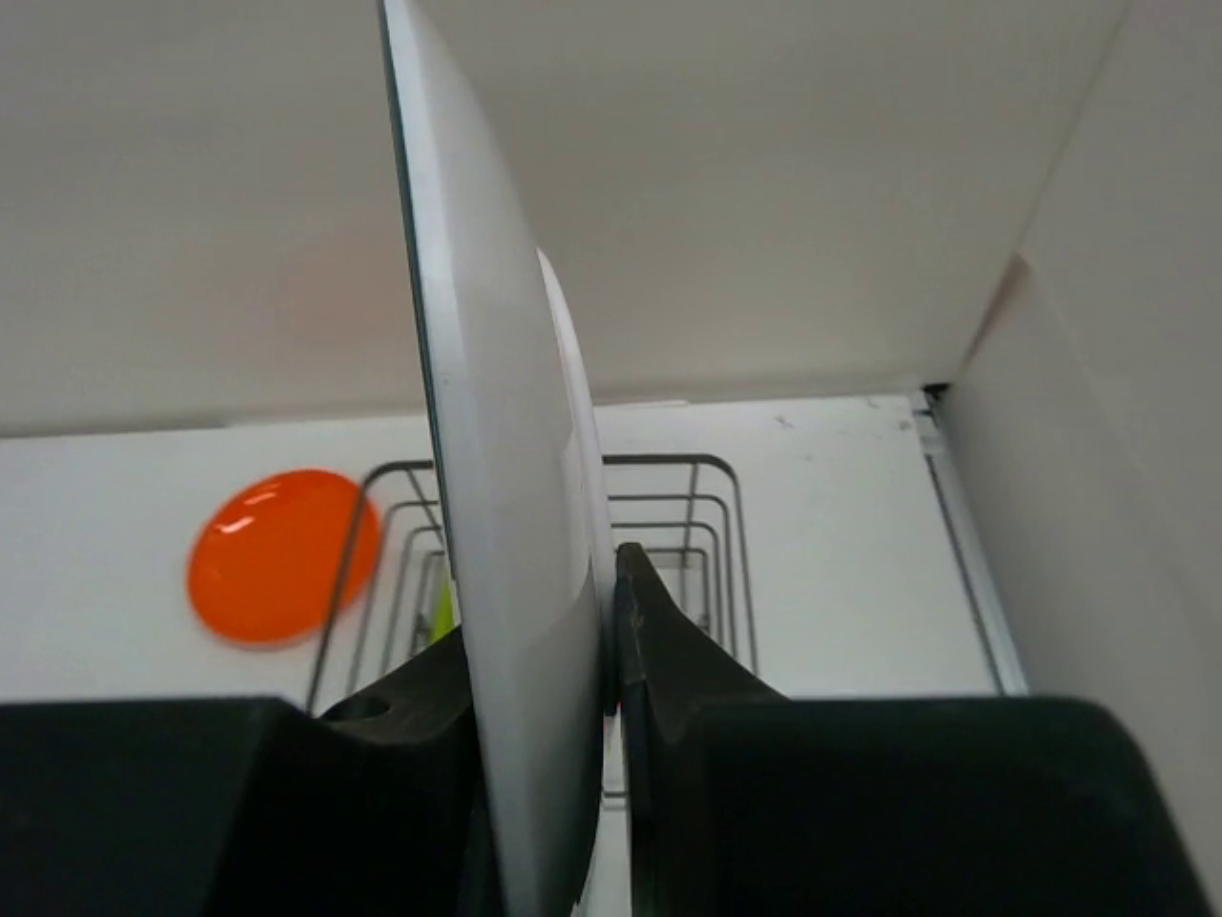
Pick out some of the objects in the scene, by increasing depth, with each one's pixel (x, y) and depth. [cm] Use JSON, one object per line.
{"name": "orange plate", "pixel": [264, 568], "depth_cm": 58.9}
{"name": "metal wire dish rack", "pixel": [686, 509], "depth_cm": 59.8}

